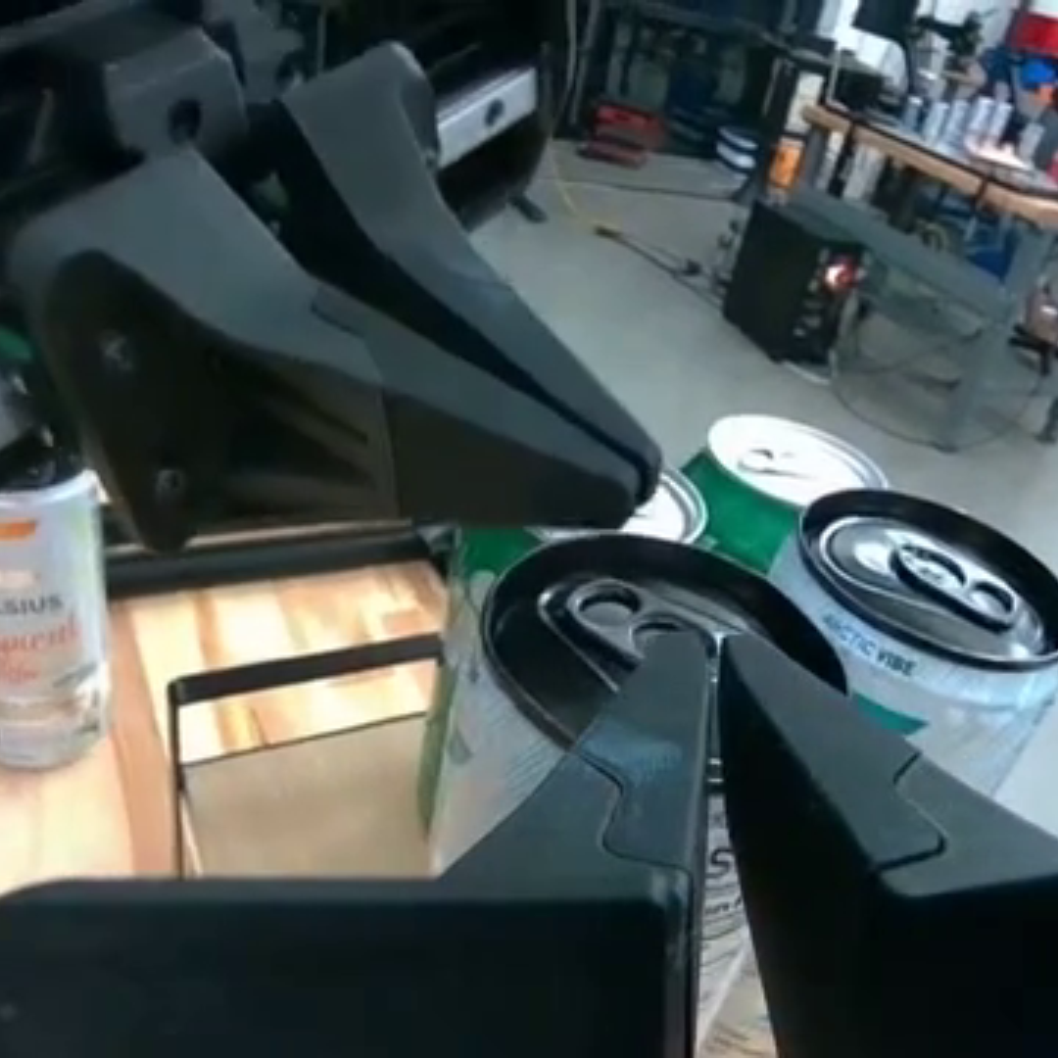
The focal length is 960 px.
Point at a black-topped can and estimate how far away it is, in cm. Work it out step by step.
Pixel: (944, 612)
Opposite edges: (794, 538), (1052, 701)
Apparent size = sqrt((1052 - 794)^2 + (701 - 538)^2) = 305 px
Actual size: about 5.2 cm
Distance = focal length * actual size / apparent size = 960 * 5.2 / 305 = 16.4 cm
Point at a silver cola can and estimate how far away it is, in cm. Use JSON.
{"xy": [22, 548], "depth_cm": 37.6}
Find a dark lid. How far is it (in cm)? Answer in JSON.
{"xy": [912, 562], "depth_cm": 17.8}
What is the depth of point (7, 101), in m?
0.131
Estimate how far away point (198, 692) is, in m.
0.272
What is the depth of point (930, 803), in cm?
6.7
